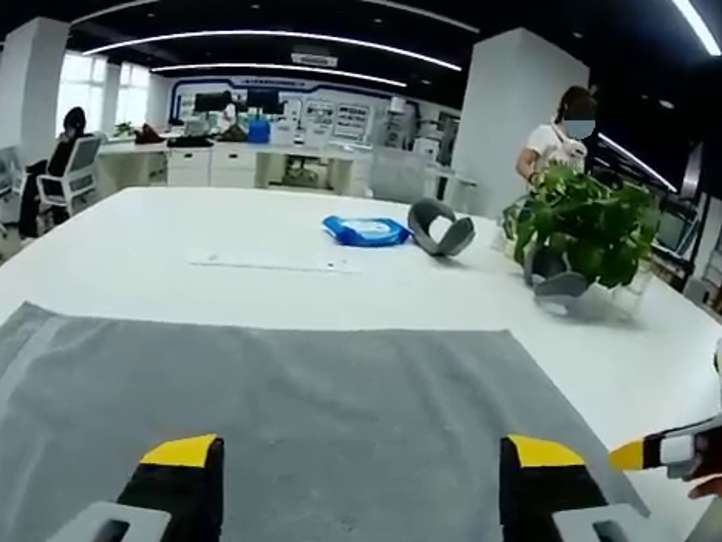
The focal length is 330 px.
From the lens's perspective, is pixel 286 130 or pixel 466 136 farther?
pixel 466 136

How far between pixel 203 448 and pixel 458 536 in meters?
0.197

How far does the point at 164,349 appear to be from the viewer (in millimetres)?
297

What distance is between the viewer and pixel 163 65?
4.930 m

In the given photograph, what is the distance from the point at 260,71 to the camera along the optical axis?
5.536m

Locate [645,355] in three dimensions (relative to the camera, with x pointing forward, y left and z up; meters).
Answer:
(0.438, -0.550, -0.154)

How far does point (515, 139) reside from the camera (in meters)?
2.879

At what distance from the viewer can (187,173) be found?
8.035 feet

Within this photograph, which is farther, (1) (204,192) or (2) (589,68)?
(2) (589,68)

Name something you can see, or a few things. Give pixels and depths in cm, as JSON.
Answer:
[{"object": "blue packet", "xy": [365, 229], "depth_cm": 71.2}, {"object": "potted plant", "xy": [588, 218], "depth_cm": 54.7}, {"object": "white desk", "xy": [170, 249], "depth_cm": 52.5}, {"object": "thin white sheet", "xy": [279, 260], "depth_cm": 55.2}, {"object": "person", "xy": [557, 141], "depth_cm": 126.3}]

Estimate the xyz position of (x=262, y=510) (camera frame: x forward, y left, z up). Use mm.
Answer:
(172, 70, -161)

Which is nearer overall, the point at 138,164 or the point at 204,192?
the point at 204,192

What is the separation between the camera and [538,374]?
0.361m

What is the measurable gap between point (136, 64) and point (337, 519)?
297.09 inches

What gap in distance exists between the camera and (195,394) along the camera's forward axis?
0.255 m

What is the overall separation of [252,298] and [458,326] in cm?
28.6

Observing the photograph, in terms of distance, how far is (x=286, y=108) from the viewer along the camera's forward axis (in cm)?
583.2

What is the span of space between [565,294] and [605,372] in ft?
0.627
